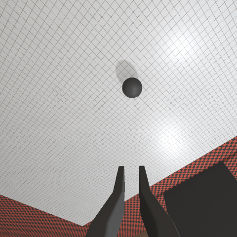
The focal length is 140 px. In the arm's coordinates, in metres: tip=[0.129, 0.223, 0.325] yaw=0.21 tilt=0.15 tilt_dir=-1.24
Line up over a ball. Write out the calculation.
Ball: pixel (132, 87)
Where the gripper would land: (128, 75)
Error right in the picture ≈ 0.009 m
Error up in the picture ≈ -0.018 m
Picture right, in the arm's axes = (cos(yaw), sin(yaw)) = (cos(0.21), sin(0.21)) = (0.978, 0.208)
Picture up, in the arm's axes = (-sin(yaw), cos(yaw)) = (-0.208, 0.978)
Move = error right × picture right + error up × picture up = 0.009 × (0.978, 0.208) + (-0.018) × (-0.208, 0.978) = (0.013, -0.016) m
Target = tip + move = (0.129, 0.223) + (0.013, -0.016) = (0.142, 0.207) m
Length of the move = √(0.013² + (-0.016)²) = 0.021 m
Lined up to begin with (within 0.02 m)? 0.021 ≥ 0.02, so no
